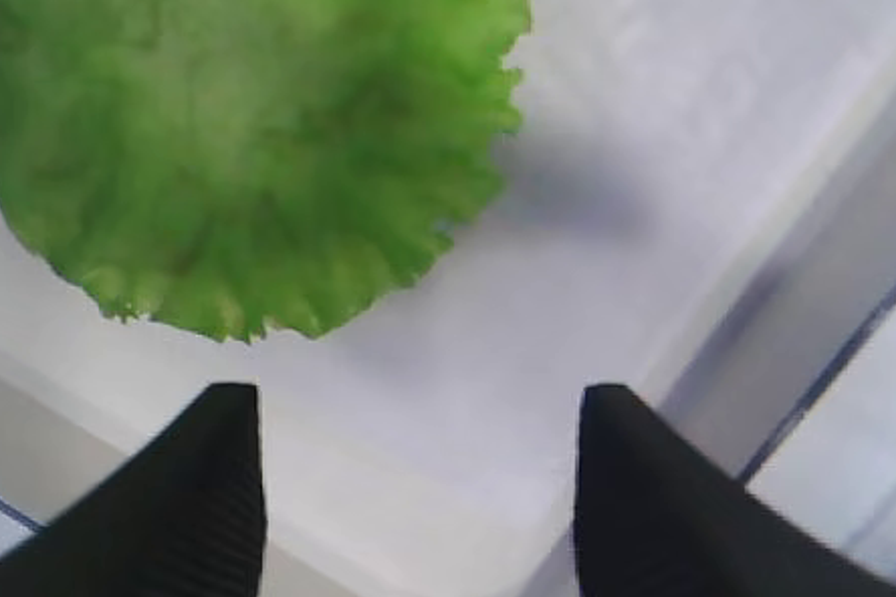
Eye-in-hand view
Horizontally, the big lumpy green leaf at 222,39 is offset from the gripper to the left.
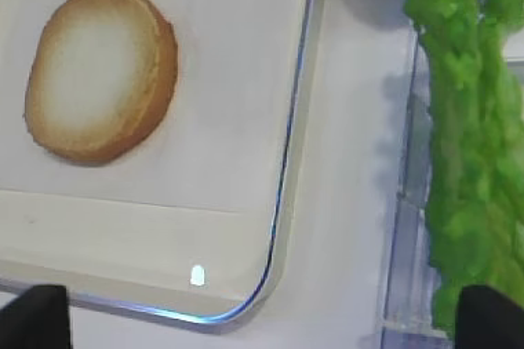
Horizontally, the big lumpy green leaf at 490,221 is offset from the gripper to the right.
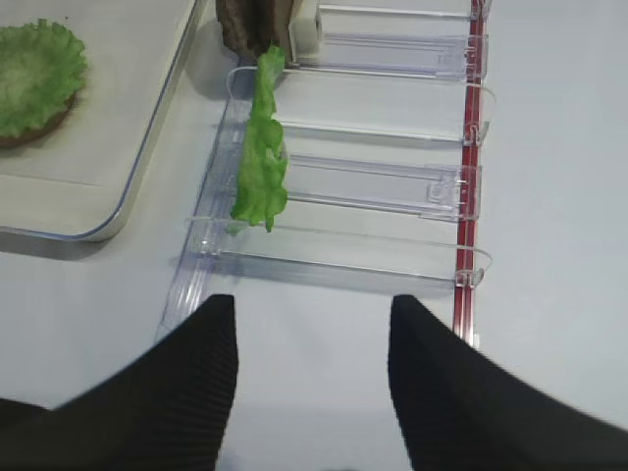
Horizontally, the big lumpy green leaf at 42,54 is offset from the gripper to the left.
